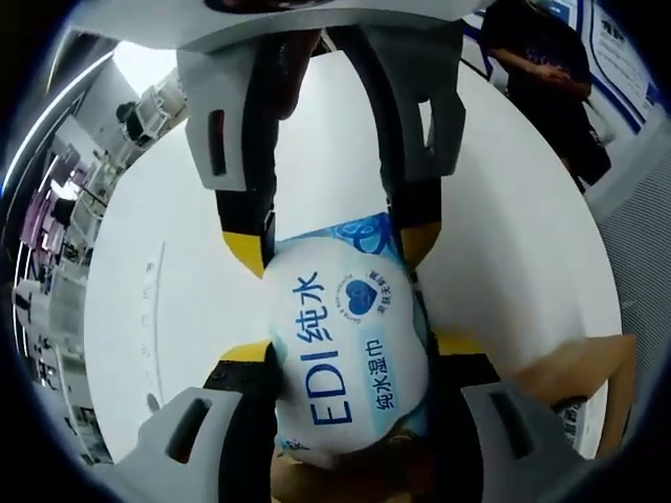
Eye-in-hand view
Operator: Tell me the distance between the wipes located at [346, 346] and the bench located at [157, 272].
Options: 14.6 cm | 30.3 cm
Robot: 30.3 cm
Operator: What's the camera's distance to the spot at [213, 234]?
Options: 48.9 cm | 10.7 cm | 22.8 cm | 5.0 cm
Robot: 22.8 cm
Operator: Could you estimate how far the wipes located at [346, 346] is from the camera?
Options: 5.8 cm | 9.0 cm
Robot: 9.0 cm
